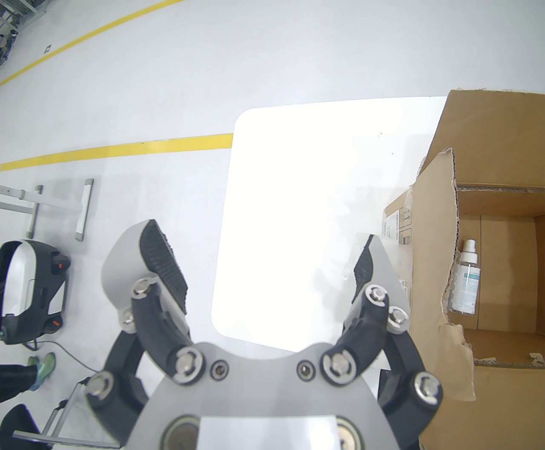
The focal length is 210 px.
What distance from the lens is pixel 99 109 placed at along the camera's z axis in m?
1.646

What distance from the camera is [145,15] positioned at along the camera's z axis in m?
1.718

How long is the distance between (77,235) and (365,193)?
193.1cm

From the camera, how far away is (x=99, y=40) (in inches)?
72.42

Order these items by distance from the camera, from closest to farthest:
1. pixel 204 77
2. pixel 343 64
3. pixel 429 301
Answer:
pixel 429 301, pixel 343 64, pixel 204 77

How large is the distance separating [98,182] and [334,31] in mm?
1972

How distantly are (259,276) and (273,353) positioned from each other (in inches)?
29.29

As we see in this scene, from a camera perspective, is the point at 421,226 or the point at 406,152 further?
the point at 406,152

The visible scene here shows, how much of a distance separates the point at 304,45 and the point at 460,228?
57.74 inches

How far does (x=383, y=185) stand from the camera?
0.443 meters

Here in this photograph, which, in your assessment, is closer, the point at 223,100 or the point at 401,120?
the point at 401,120

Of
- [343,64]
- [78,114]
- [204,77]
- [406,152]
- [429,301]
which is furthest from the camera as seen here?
[78,114]

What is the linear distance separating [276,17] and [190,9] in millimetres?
826

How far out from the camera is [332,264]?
1.464ft

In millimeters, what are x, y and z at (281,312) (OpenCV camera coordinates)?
(36, 192, 457)

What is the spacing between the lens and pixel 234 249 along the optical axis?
50.8cm

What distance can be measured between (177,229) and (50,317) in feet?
3.726

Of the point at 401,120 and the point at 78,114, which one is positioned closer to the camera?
the point at 401,120

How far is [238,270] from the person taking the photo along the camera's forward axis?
497 millimetres

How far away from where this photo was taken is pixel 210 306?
114.2 centimetres

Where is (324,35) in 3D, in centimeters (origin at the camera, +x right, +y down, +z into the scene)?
(38.0, -123.5, 123.3)

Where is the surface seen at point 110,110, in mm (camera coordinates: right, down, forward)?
(-1283, -972, 1606)

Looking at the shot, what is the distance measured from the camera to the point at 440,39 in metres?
1.050
